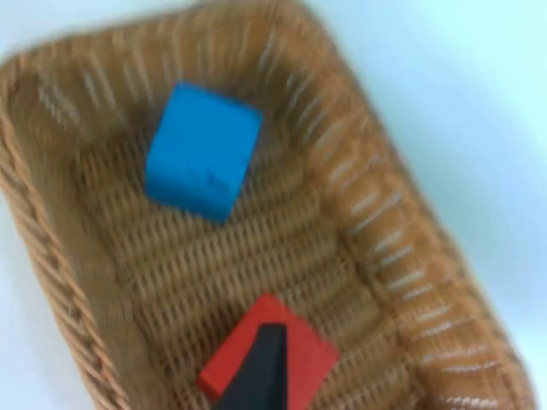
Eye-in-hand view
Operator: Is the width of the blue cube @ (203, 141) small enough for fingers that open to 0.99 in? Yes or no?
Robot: No.
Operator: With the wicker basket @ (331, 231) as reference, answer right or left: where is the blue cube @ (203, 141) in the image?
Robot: Left.
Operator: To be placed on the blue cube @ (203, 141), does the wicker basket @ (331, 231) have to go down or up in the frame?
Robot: Up.
